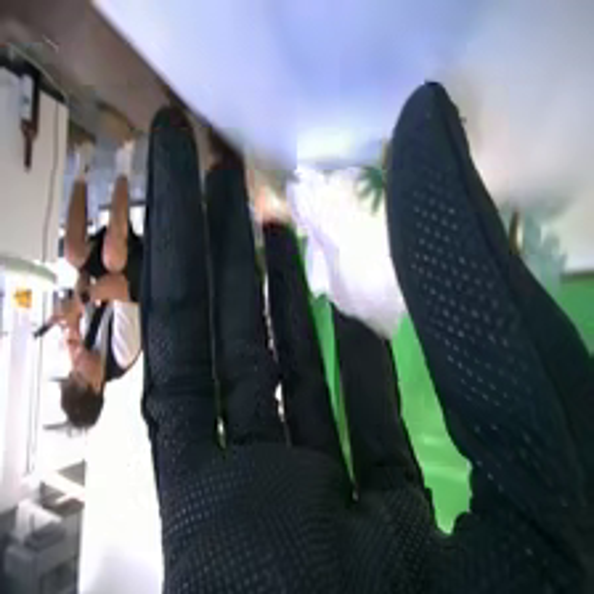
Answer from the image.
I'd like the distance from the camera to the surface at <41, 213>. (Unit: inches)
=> Approximately 58.0in
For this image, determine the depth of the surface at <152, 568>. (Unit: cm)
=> Approximately 277.9cm
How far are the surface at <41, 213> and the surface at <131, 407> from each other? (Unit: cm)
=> Approximately 175.9cm
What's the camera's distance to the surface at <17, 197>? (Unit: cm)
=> Approximately 137.5cm
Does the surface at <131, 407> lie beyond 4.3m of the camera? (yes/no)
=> No
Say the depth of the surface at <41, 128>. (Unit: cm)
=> Approximately 146.3cm
